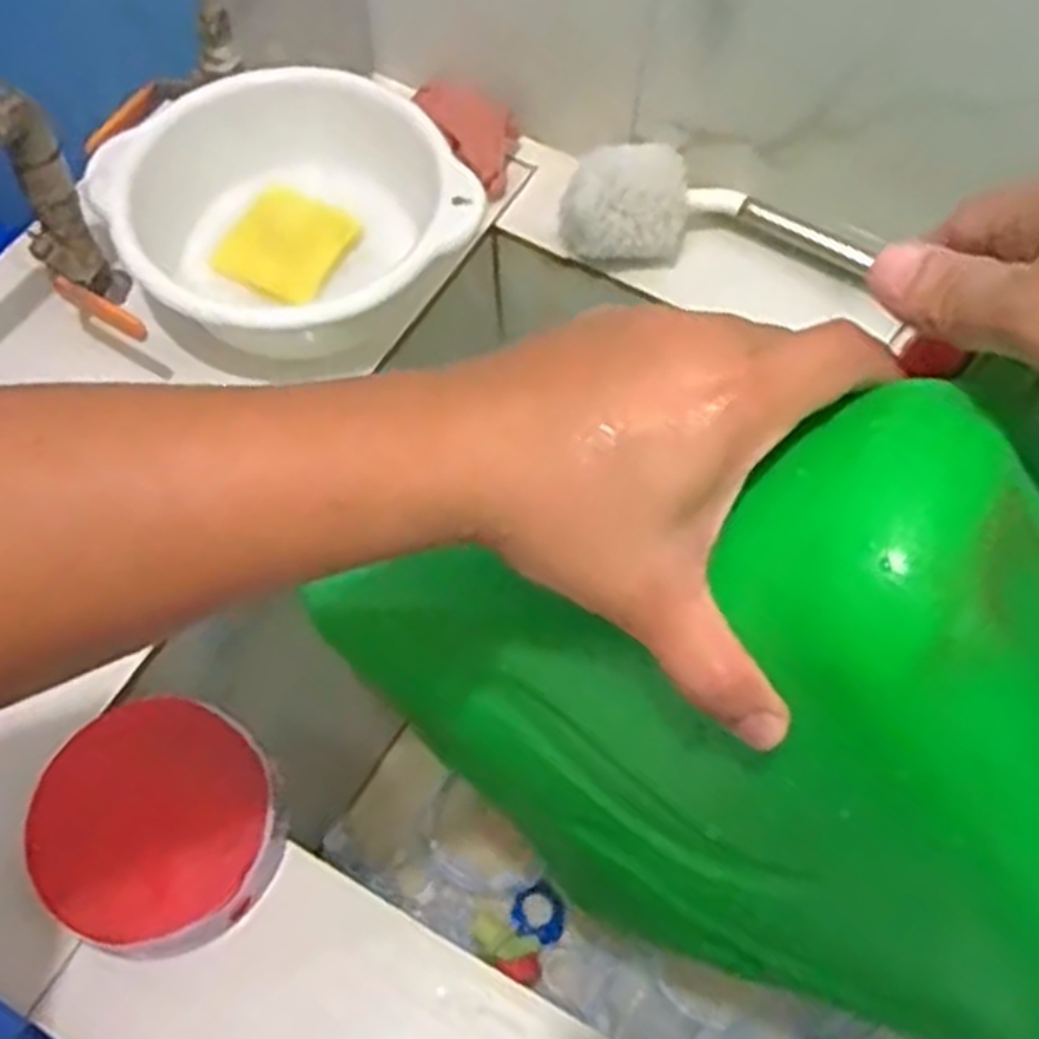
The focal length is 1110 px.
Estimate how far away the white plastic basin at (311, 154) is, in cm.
70.3
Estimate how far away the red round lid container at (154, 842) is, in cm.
53.7
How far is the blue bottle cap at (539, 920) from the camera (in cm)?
93.2
